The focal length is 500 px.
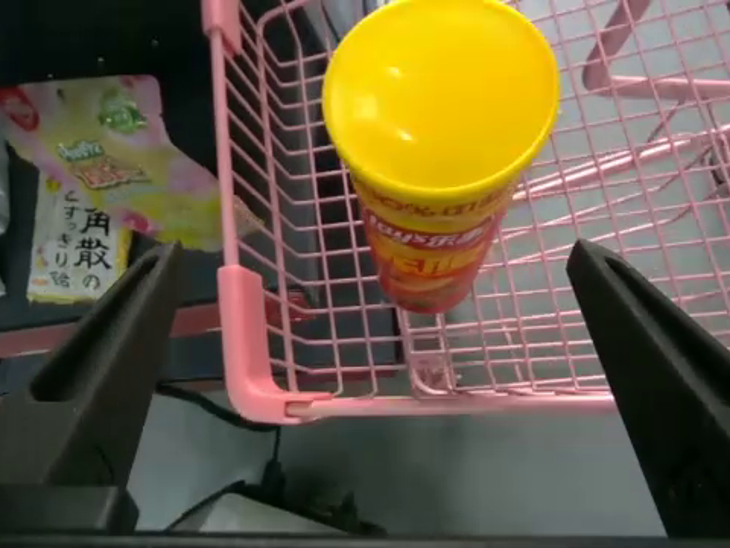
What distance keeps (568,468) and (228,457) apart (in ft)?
2.08

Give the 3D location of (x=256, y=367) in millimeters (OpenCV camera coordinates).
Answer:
(-54, 47, 249)

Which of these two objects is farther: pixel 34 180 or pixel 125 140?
pixel 34 180

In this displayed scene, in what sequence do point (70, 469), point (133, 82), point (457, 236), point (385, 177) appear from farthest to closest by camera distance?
point (133, 82)
point (457, 236)
point (385, 177)
point (70, 469)

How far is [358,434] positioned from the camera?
95.6 cm

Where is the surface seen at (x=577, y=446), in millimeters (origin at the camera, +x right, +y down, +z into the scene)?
(349, 286, 856)

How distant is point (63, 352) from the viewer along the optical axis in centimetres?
8.5

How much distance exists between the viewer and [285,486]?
979 mm

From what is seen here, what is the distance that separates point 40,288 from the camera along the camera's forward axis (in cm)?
54.0

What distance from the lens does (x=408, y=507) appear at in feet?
3.02

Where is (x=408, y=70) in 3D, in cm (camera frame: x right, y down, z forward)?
(1.3, -6.4, 15.9)

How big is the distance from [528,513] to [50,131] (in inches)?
34.57

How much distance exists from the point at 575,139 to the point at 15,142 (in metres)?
0.85

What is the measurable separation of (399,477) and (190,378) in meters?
0.43

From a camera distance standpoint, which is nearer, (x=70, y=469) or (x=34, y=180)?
(x=70, y=469)

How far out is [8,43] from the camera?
31.4 centimetres

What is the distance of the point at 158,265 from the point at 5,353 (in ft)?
2.12

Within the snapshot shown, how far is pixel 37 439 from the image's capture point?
0.07 meters

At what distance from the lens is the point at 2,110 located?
15.12 inches

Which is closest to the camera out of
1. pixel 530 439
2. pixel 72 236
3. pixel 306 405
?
pixel 306 405

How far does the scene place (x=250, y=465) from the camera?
3.279ft

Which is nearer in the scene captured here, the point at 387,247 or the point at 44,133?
the point at 387,247

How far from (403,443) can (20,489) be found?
3.028 feet
